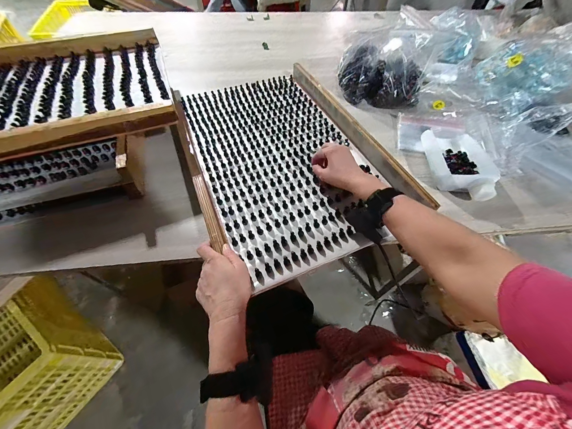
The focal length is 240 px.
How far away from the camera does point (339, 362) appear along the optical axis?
477mm

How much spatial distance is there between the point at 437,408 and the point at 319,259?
0.780ft

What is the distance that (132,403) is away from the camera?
84.0 cm

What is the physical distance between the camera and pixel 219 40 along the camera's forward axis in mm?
915

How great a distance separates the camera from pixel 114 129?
0.454 m

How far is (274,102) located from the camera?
0.668 meters

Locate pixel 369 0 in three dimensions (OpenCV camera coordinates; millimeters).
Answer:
(557, -1419, 1612)

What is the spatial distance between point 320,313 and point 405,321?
0.355m

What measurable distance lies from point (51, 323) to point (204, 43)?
3.558ft

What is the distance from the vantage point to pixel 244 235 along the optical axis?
1.470ft

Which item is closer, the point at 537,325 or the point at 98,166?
the point at 537,325

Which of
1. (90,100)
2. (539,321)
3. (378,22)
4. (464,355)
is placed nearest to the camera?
(539,321)

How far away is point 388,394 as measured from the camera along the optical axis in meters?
0.336

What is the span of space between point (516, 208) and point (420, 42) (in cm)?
45.1

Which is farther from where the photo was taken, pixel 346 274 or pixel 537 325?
pixel 346 274

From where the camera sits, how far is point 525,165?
1.794 ft

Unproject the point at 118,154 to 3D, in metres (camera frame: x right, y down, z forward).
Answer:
(-0.309, -0.112, 0.449)

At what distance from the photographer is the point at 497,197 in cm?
49.4

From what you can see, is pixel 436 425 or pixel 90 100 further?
pixel 90 100

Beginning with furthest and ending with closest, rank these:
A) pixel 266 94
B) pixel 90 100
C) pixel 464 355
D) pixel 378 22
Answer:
pixel 378 22
pixel 464 355
pixel 266 94
pixel 90 100

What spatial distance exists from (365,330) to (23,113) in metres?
0.836

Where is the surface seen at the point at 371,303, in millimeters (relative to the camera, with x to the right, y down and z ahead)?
(370, 386, 1049)

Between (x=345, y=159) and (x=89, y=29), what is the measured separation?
1.158 metres
